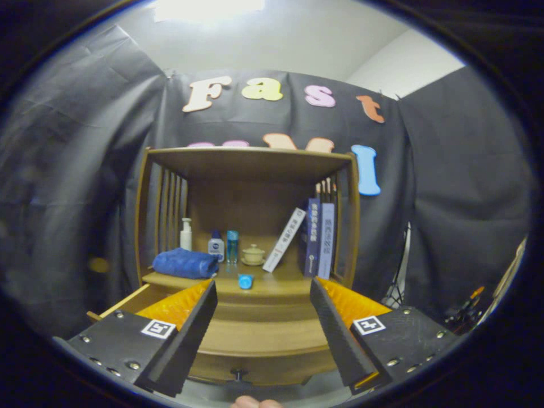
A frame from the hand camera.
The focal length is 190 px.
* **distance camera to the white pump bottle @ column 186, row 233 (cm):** 62
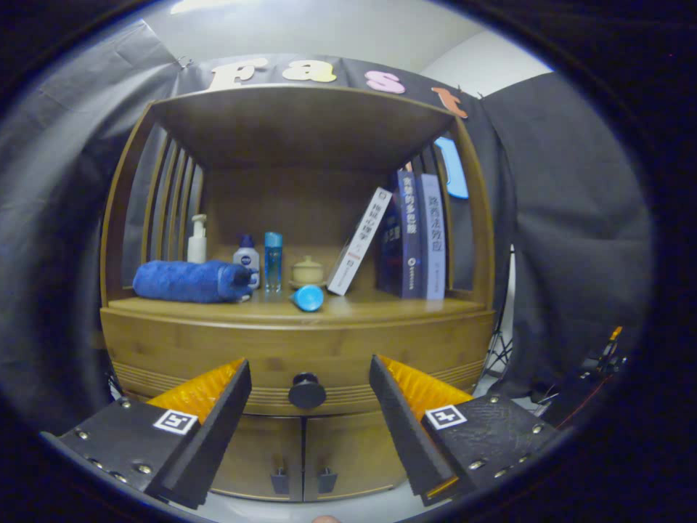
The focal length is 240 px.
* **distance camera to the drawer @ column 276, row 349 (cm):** 23
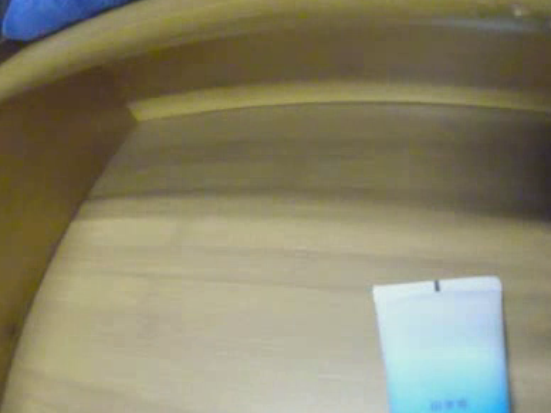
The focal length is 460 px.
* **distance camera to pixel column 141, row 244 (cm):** 25
